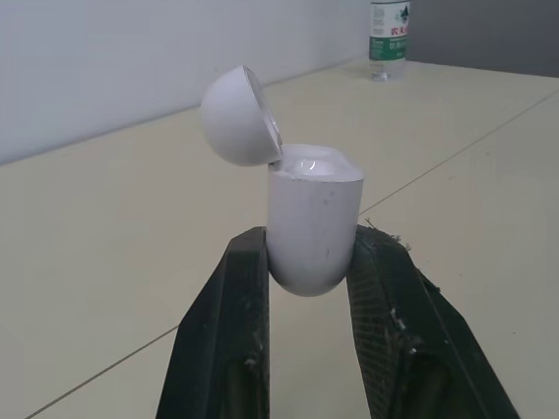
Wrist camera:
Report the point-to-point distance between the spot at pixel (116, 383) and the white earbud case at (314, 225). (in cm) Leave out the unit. 18.8
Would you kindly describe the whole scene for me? Two dark gripper fingers hold a small, glossy white case with its rounded lid flipped open. Behind it is a pale cream surface crossed by a thin diagonal line, with a white wall or panel at the upper left. A clear bottle with a green and white label stands in the background near the top right, beside a grey area.
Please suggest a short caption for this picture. Gripper holding an open white case
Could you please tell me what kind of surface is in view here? A pale cream tabletop or similar flat surface
